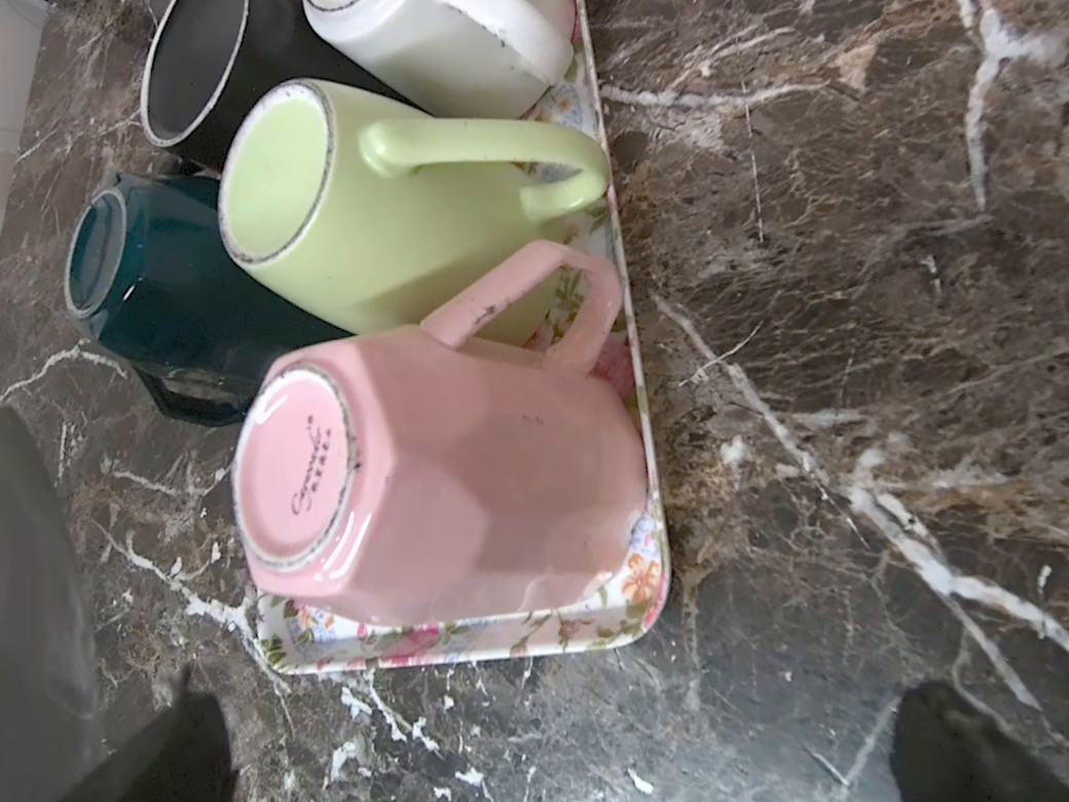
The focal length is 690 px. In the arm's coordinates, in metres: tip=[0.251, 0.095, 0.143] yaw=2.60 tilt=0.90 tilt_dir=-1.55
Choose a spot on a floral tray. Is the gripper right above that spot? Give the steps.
Floral tray: pixel (468, 643)
Where the gripper would land: (823, 625)
Offset right in the image ≈ -0.126 m
Offset up in the image ≈ -0.014 m
Image right, in the arm's axes = (cos(yaw), sin(yaw)) = (cos(2.60), sin(2.60)) = (-0.857, 0.516)
Image up, in the arm's axes = (-sin(yaw), cos(yaw)) = (-0.516, -0.857)
Move = offset right × image right + offset up × image up = -0.126 × (-0.857, 0.516) + (-0.014) × (-0.516, -0.857) = (0.115, -0.053) m
Target = tip + move = (0.251, 0.095) + (0.115, -0.053) = (0.366, 0.042) m
Distance to move = √(0.115² + (-0.053)²) = 0.127 m
Lined up (within 0.02 m)? 0.127 ≥ 0.02, so no
